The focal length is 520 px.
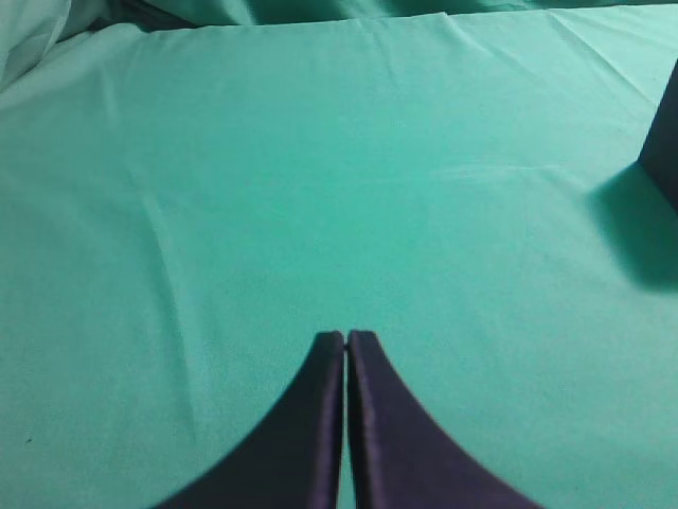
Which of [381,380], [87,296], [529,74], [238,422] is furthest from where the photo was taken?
[529,74]

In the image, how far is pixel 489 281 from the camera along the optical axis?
0.307m

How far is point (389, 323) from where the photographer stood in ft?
0.942

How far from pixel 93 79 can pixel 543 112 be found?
1.388ft

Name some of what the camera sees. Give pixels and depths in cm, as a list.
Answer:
- cube (666, 143): 34.8 cm

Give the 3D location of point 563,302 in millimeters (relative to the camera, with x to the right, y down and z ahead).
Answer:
(125, 37, 294)

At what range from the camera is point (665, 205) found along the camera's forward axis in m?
0.350

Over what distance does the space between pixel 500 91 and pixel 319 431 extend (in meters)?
0.449

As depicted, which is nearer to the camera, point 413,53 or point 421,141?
point 421,141

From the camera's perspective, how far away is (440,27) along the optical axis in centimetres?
57.2

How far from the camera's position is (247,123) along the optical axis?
0.453 m

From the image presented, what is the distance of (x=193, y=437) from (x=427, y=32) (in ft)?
1.553

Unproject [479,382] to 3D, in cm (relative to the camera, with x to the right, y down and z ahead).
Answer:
(6.9, 7.2, 25.8)

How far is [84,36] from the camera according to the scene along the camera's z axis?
575mm

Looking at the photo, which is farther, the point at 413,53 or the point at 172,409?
the point at 413,53

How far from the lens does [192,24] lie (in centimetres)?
61.6

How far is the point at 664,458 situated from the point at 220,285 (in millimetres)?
240

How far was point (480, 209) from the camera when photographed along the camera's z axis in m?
0.355
